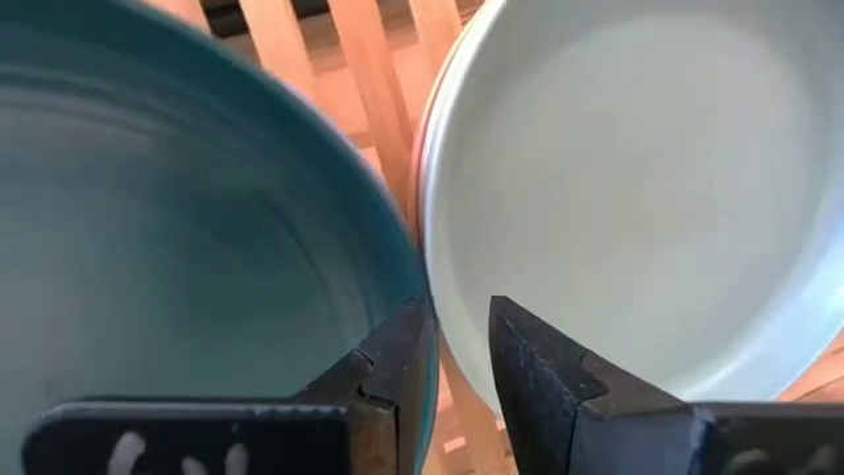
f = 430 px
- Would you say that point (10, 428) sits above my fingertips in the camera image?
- no
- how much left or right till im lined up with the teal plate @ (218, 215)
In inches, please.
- left by 2.7 in
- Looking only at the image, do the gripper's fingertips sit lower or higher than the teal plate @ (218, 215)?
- lower
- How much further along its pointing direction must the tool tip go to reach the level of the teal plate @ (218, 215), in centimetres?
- 1.7 cm
